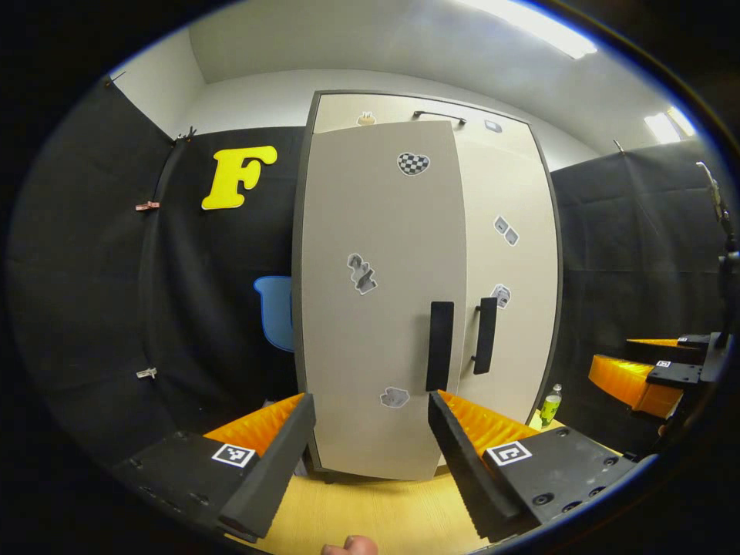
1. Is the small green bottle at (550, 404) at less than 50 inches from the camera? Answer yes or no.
yes
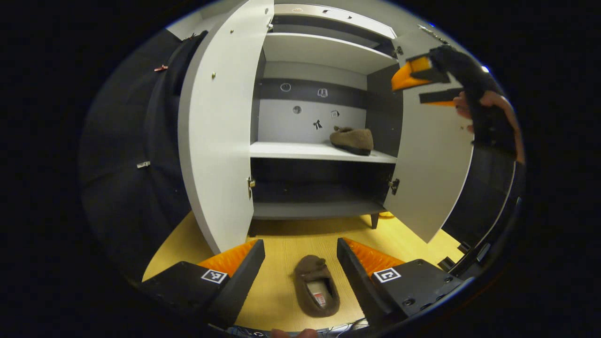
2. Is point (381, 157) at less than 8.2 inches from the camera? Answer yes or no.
no
